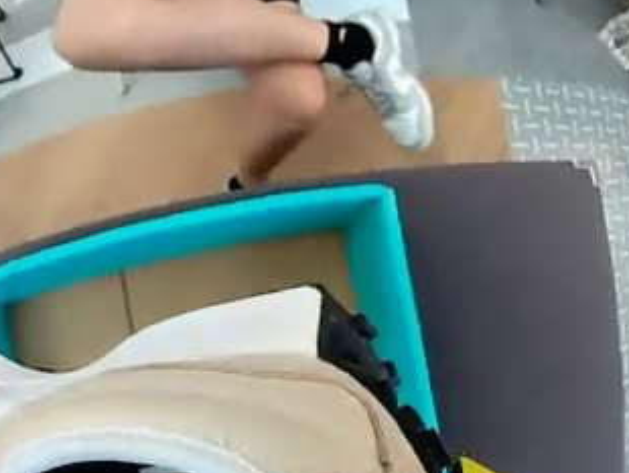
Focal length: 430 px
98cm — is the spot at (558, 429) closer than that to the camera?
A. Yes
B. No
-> A. Yes
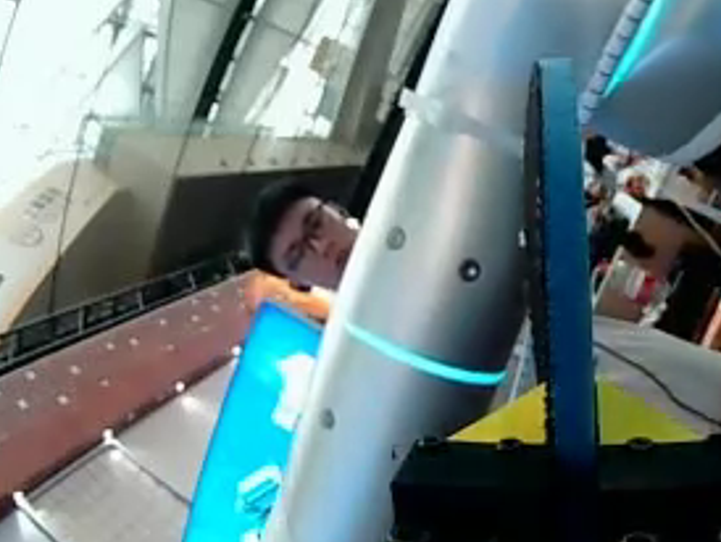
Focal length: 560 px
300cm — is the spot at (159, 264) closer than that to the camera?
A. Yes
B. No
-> B. No
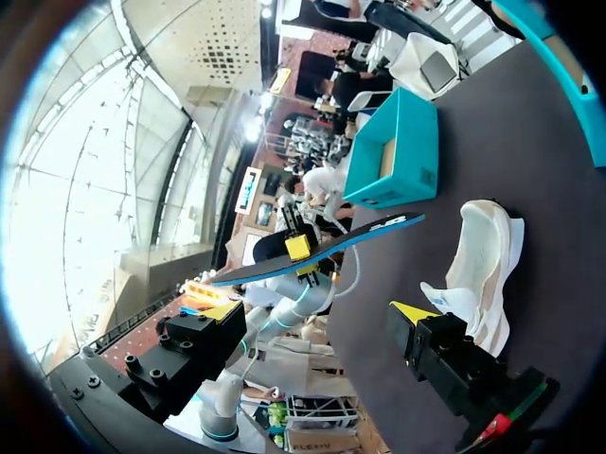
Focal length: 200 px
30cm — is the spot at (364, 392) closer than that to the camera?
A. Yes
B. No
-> B. No
